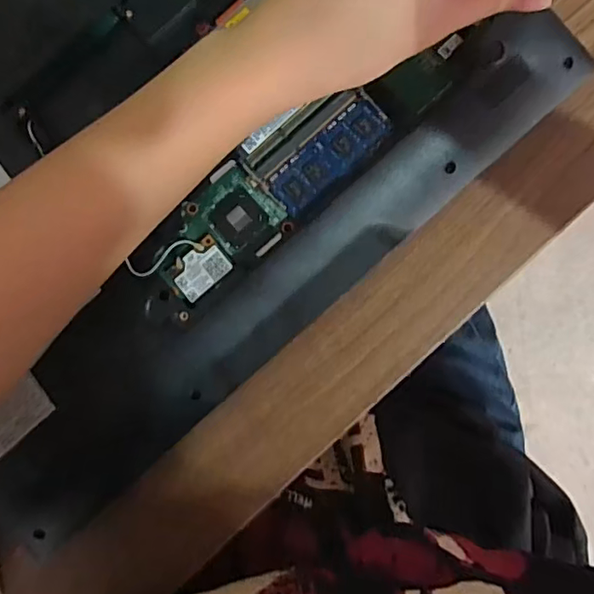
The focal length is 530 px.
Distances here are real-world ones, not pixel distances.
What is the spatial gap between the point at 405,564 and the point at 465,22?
10.66 inches

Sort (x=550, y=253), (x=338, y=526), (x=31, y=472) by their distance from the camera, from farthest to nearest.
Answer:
(x=550, y=253) → (x=338, y=526) → (x=31, y=472)

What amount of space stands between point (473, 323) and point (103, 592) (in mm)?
380

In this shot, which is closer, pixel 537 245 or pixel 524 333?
pixel 537 245

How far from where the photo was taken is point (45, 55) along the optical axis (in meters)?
0.271

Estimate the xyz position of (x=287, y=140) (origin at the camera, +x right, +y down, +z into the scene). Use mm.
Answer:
(-6, -83, 268)

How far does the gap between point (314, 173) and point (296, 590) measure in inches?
7.81

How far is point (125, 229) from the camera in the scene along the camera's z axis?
0.197 metres

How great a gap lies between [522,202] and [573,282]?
85.2cm

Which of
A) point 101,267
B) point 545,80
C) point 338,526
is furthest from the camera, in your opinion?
point 338,526

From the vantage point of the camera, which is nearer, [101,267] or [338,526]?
[101,267]

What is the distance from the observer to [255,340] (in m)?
0.273

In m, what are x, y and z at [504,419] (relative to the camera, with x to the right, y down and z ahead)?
(0.177, 0.098, 0.513)

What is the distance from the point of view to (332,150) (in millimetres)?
267

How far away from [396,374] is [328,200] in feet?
0.325

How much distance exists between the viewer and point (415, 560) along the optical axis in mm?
322

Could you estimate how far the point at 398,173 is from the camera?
0.865 ft

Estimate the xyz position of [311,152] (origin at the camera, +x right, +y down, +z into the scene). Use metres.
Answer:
(0.007, -0.076, 0.268)

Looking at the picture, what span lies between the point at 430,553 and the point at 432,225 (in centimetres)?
17.5

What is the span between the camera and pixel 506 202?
0.288m

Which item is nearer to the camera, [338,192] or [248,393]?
[338,192]

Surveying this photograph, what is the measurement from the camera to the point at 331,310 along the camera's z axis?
0.986 feet

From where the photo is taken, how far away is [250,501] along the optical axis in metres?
0.312
